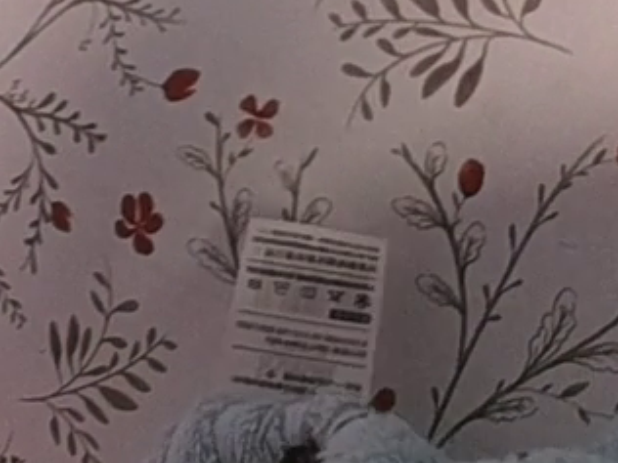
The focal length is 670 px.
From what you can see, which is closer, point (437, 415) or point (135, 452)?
point (437, 415)

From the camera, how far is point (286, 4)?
16.0 centimetres

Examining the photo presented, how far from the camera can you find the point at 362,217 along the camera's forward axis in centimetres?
15.2

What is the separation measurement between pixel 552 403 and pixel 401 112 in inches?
2.86

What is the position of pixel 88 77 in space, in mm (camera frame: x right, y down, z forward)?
(-66, -45, 189)

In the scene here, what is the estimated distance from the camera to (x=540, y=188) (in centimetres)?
13.4

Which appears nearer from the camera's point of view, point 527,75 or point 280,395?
point 527,75

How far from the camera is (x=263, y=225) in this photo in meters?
0.163

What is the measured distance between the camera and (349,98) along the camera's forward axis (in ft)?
0.503

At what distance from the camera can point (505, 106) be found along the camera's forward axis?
138mm

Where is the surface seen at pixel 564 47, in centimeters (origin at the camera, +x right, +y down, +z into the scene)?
(5.5, -3.8, 13.2)

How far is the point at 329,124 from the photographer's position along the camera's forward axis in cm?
15.5

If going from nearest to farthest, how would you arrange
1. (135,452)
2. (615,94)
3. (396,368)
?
(615,94), (396,368), (135,452)

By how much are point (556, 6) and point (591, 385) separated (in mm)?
82

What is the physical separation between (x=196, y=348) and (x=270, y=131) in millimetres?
59

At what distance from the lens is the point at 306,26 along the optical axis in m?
0.158

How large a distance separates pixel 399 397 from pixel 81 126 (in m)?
0.120

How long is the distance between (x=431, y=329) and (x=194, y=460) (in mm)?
61

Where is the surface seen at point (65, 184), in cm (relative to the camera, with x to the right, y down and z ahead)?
(-7.3, -1.3, 19.2)

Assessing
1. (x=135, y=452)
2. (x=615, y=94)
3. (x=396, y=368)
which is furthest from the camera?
(x=135, y=452)

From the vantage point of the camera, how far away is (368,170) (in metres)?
0.151

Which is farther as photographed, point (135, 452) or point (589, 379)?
point (135, 452)

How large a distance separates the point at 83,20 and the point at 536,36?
0.443 ft
